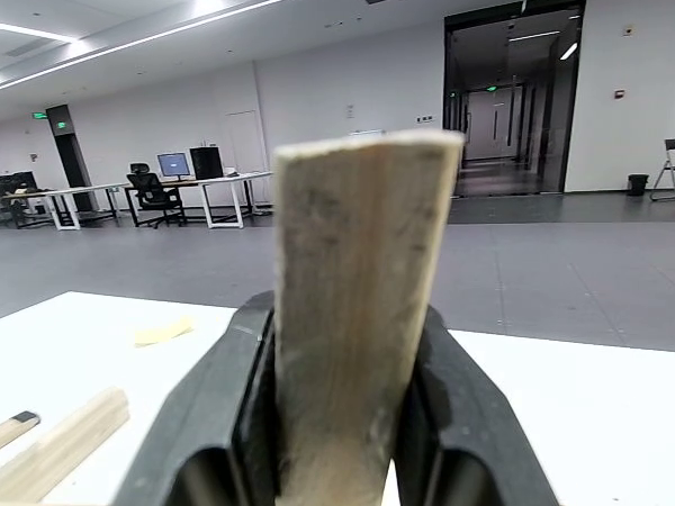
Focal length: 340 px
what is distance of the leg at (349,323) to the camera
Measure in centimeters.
5.8
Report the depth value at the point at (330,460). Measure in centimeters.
6.5
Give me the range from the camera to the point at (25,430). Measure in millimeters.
305
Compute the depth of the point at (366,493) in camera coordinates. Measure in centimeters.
6.9
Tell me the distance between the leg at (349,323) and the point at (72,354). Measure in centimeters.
56.7
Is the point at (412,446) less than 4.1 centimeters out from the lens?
no
